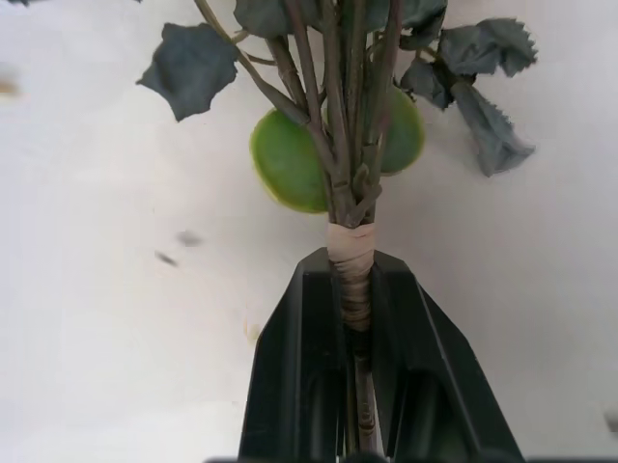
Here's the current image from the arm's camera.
Camera distance of the point at [187, 73]? In millimeters, please. Roughly is fine.

Around 90 mm.

Camera distance of the point at [310, 79]? In millimeters, please. Roughly is fine.

Around 85 mm.

Camera distance of the point at [326, 91]? In millimeters, please. Roughly is fine.

Around 83 mm.

Camera distance of the point at [413, 107]? In millimeters, please. Roughly is fine.

Around 102 mm.

Camera distance of the point at [311, 189]? In millimeters, please. Roughly is fine.

Around 89 mm.

Camera distance of the point at [360, 422]? In millimeters, please. Roughly is fine.

Around 82 mm.

